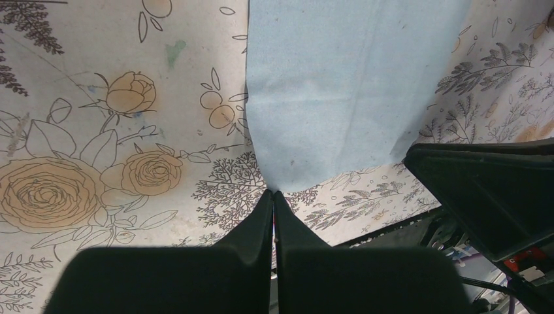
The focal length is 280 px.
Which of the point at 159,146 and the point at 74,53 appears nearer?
the point at 74,53

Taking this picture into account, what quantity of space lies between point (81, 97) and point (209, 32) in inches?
2.12

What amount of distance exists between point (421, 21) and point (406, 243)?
23.9 cm

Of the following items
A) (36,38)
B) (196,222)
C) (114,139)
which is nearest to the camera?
(36,38)

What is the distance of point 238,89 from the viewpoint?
128 millimetres

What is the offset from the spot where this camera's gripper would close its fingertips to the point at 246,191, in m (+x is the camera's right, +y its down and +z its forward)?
(-0.017, 0.000, 0.017)

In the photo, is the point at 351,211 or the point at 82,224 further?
the point at 351,211

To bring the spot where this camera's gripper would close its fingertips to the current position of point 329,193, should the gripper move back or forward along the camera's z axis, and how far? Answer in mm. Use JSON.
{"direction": "forward", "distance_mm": 53}

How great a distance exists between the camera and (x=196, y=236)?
0.168 m

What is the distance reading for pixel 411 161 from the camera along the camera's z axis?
19.3cm

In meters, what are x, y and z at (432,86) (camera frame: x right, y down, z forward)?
(0.103, -0.049, 0.187)

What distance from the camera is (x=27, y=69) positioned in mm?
92

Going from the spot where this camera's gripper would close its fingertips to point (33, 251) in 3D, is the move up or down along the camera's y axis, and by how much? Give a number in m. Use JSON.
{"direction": "down", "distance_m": 0.024}

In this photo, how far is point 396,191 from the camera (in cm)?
24.2

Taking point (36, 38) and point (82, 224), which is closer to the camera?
point (36, 38)

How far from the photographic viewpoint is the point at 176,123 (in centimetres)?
12.5

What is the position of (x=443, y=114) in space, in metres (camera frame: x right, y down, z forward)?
(0.125, -0.035, 0.210)

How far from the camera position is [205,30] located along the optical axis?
0.358ft

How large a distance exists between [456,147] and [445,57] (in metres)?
0.061

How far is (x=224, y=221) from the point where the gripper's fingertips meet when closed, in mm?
43

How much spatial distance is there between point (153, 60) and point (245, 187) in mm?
84

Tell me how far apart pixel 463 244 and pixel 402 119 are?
0.949 feet

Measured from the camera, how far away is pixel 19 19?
8.5cm

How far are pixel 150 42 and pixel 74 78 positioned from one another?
0.029m

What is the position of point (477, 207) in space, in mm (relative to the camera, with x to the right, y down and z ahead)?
(124, 29, 174)

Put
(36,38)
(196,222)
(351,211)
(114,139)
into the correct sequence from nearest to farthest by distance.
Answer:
(36,38), (114,139), (196,222), (351,211)

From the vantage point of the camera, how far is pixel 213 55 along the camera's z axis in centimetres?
11.6
